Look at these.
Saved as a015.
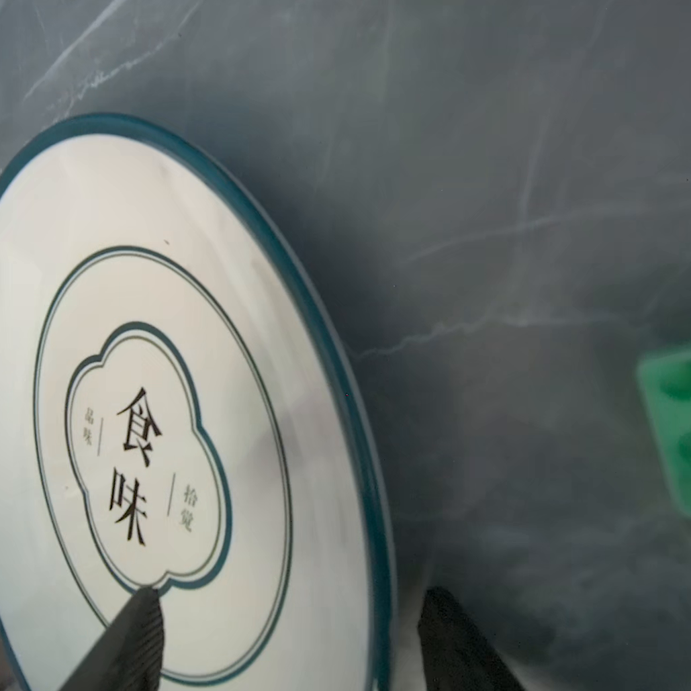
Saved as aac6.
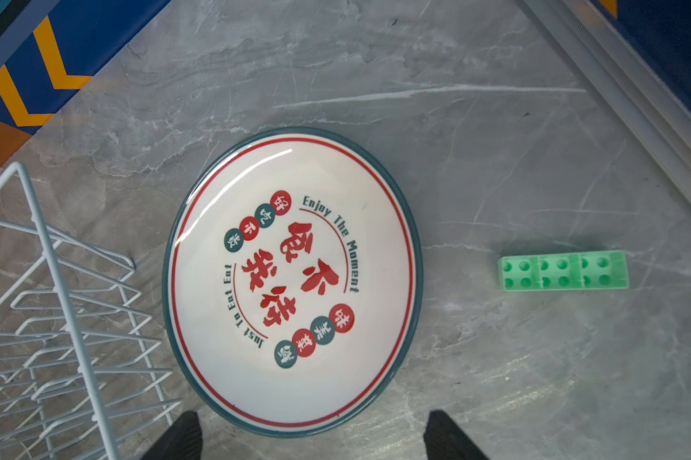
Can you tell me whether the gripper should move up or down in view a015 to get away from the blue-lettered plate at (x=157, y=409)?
down
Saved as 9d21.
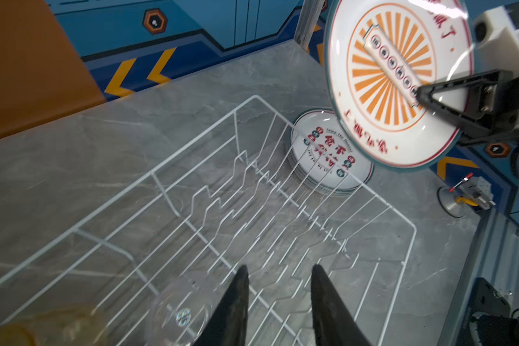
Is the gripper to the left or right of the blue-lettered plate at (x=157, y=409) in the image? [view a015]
right
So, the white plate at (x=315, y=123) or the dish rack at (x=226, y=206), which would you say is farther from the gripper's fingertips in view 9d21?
white plate
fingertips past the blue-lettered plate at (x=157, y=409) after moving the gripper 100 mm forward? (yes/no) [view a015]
yes
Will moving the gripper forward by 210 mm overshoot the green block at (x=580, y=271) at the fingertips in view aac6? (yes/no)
yes
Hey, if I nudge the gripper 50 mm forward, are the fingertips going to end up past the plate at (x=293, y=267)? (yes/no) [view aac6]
no
